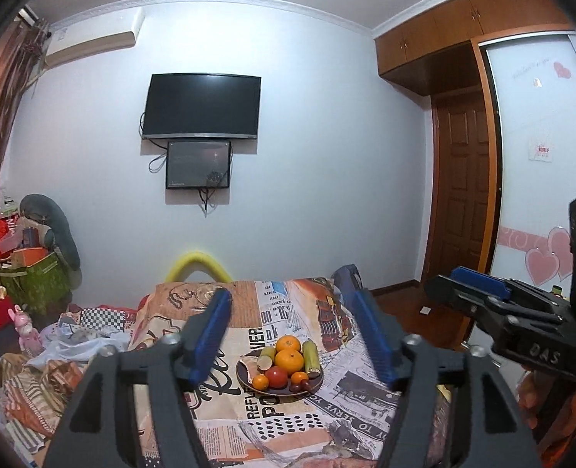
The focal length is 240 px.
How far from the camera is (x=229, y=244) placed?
59.32 inches

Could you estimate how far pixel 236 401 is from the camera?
37.3 cm

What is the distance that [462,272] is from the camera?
0.548 ft

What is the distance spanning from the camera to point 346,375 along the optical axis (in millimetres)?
461

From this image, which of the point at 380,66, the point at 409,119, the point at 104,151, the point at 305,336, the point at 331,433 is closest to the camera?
the point at 331,433

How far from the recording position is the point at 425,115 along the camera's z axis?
1.899m

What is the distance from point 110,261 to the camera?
1.229 m

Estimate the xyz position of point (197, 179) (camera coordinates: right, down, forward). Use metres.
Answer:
(-0.531, -0.315, 1.285)

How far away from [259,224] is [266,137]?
573 mm

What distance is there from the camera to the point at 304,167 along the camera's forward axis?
158.1 cm

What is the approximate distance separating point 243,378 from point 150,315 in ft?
1.178

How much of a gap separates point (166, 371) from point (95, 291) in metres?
1.774

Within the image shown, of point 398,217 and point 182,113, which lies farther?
point 398,217

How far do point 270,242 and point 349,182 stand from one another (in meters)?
0.750

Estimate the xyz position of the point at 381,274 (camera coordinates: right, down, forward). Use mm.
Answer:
(858, 371, 2047)

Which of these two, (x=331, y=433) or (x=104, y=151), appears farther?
(x=104, y=151)

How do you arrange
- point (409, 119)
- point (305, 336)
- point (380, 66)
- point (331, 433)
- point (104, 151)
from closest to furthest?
1. point (331, 433)
2. point (305, 336)
3. point (104, 151)
4. point (380, 66)
5. point (409, 119)

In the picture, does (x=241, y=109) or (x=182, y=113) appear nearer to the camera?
(x=182, y=113)

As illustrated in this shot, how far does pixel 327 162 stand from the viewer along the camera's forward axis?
5.365 ft

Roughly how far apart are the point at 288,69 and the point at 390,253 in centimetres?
176.6

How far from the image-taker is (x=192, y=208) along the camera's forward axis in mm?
1381

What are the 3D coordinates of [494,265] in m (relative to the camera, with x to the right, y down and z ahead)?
(1.158, 0.183, 0.941)

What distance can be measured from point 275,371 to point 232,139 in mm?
1325
